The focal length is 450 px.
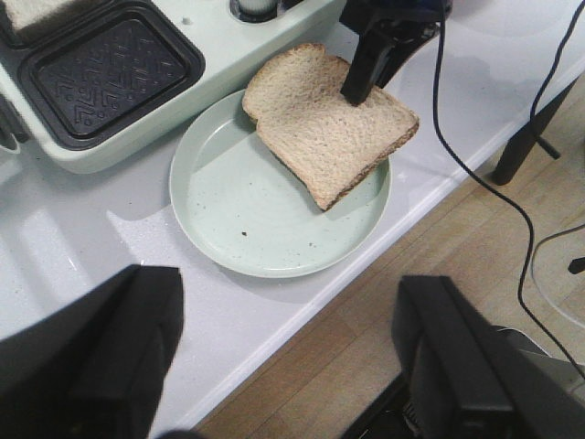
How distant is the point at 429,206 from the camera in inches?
14.86

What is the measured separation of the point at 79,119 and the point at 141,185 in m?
0.07

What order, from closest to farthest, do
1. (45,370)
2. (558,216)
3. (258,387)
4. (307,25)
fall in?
(45,370)
(307,25)
(258,387)
(558,216)

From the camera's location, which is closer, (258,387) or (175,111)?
(175,111)

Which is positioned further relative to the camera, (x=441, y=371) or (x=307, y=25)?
(x=307, y=25)

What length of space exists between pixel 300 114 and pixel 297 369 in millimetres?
809

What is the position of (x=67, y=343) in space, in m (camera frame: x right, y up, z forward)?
(-0.037, -0.024, 0.075)

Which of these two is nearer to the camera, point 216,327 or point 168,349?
point 168,349

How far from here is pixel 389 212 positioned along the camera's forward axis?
374 millimetres

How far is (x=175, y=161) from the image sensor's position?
0.38 metres

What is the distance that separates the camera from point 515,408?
2.76 inches

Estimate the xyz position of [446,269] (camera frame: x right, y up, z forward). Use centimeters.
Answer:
(38.4, -17.6, 112.9)

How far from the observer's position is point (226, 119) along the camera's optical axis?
411 mm

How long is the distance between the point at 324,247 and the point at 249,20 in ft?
0.68

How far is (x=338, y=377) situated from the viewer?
103.8cm

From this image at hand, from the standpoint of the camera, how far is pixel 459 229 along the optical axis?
46.22 inches

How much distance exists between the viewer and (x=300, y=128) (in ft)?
1.26

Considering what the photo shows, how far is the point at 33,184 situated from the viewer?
1.326 feet

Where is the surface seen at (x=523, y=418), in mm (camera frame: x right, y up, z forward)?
(35, -33, 68)

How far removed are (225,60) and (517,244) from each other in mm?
1016

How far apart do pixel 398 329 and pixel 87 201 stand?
354mm

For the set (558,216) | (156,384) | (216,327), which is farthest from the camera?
(558,216)

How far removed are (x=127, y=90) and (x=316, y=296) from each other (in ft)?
0.75
